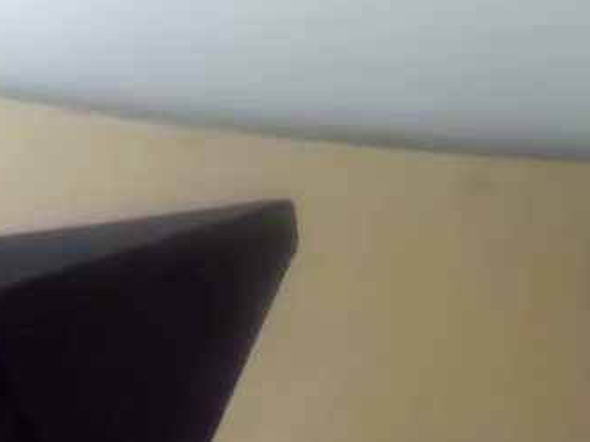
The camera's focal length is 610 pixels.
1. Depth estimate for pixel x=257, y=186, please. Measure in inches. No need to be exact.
About 23 in from the camera.
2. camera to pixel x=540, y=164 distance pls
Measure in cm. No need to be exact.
About 55 cm.
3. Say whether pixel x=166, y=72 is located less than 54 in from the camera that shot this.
yes
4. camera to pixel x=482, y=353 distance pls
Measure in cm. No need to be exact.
43 cm, roughly.
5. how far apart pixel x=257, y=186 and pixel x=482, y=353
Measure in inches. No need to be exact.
They're about 10 in apart.
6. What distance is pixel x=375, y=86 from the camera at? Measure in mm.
That's 675 mm.
